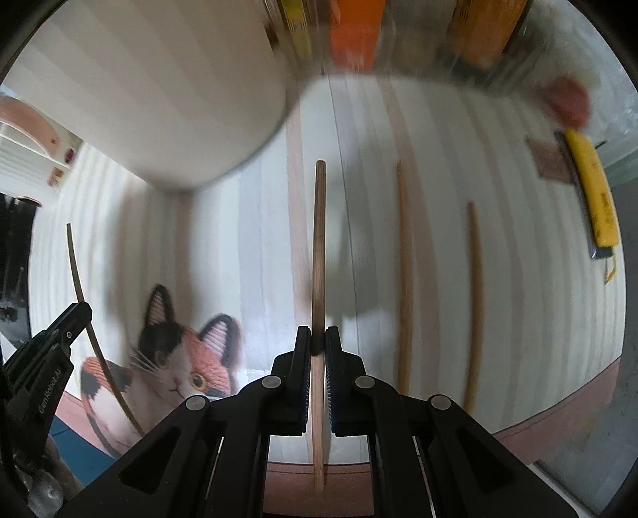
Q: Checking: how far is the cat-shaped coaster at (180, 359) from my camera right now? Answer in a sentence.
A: From where the picture was taken, the cat-shaped coaster at (180, 359) is about 17.0 centimeters away.
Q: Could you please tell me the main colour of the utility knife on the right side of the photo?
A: Yellow
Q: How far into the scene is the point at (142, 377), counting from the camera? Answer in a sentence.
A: Measured from the camera, the point at (142, 377) is 17.4 centimeters away.
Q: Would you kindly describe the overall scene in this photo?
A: A black two-fingered gripper reaches over a pale, striped surface, with a thin wooden stick upright between its fingertips. More thin sticks lie to either side, and a flat cat picture is at the lower left. A large white rounded object and a clear container with colourful items sit towards the top.
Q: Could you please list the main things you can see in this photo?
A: Gripper, thin sticks, cat-shaped item, knife, white rounded object, clear container
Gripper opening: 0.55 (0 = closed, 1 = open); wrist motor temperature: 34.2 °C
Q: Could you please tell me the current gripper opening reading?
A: The gripper opening reads 0.55, on a scale from 0 for closed to 1 for open.
